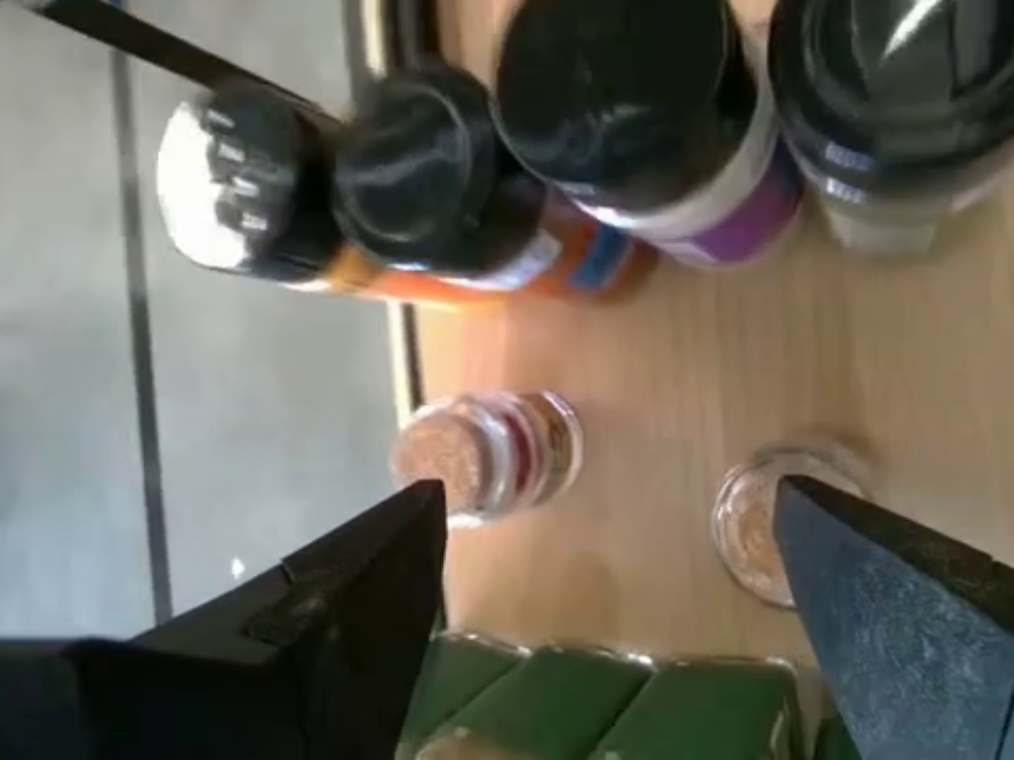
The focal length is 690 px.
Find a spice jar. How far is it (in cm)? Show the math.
Pixel: (493, 442)
Opposite edges: (475, 393), (500, 515)
Size in pixels = √((500 − 475)² + (515 − 393)²) = 125 px
Real size ≈ 3.6 cm
Depth = focal length × real size / size in pixels = 690 × 3.6 / 125 = 19.9 cm
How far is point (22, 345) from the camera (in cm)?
188.9
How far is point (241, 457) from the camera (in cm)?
150.3
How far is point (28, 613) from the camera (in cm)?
192.8
